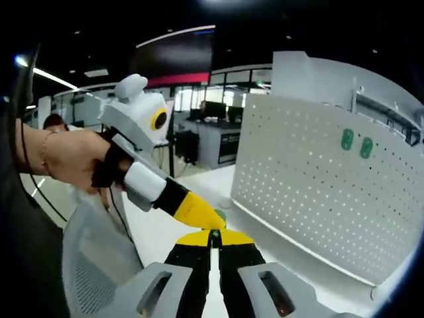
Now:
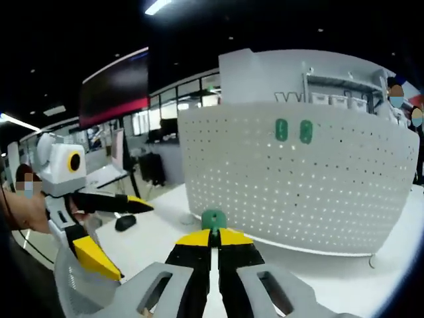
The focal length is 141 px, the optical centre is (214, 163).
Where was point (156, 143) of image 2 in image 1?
[197, 122]
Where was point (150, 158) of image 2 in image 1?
[188, 135]
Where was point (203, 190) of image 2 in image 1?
[254, 177]
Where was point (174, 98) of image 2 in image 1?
[221, 83]
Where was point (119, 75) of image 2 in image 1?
[178, 46]
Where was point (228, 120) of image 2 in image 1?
[300, 115]
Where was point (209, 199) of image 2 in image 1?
[257, 187]
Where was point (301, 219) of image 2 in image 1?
[337, 230]
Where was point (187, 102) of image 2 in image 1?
[233, 90]
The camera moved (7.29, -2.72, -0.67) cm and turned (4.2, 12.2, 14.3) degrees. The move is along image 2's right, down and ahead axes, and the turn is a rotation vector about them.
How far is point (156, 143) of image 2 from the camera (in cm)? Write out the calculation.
Same point in image 1: (197, 122)
Lens distortion: small
Without the rotation = (197, 122) rotated by (-4.2, -12.2, -14.3) degrees = (157, 140)
Parallax in y = 140 − 143 = -3 px, too small to triangulate
Depth ≈ 261.8 cm
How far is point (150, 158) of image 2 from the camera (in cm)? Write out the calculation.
Same point in image 1: (188, 135)
Lens distortion: too large to triangulate
Depth ≈ 241.4 cm
